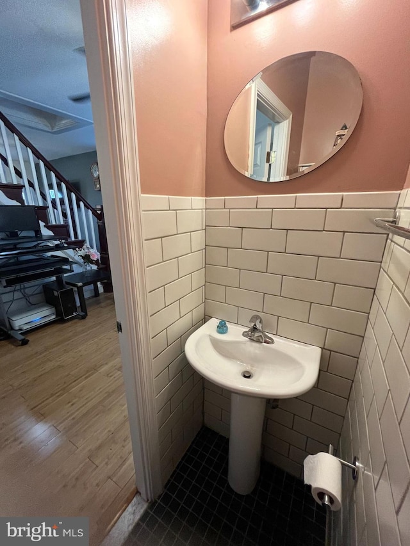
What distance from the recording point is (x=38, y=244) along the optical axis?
97.7 inches

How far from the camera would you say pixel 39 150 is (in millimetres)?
4488

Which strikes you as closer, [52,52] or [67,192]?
[52,52]

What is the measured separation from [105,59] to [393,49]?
829 millimetres

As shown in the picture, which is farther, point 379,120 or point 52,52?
point 52,52

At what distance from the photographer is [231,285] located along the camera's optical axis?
3.62ft

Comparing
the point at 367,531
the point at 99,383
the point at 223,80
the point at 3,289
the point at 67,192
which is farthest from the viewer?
the point at 67,192

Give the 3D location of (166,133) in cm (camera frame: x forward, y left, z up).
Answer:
(80, 14, 51)

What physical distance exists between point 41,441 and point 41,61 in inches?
116

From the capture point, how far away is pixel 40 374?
1845 mm

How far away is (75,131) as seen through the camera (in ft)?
11.5

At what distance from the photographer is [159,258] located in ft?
2.81

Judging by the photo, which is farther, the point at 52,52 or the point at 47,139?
the point at 47,139

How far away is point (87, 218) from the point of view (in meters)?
3.44

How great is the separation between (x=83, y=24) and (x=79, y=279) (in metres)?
2.66

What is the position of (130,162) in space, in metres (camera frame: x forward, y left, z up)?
(0.67, 0.23, 0.34)

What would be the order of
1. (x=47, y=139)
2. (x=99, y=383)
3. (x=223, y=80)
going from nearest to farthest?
(x=223, y=80)
(x=99, y=383)
(x=47, y=139)

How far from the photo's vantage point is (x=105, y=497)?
3.56ft

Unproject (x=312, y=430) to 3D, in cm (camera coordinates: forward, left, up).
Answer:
(105, -51, -75)

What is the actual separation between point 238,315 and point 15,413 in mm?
1696

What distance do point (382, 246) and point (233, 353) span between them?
72 centimetres

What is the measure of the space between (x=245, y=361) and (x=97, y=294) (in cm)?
299

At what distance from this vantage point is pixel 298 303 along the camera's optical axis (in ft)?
3.11
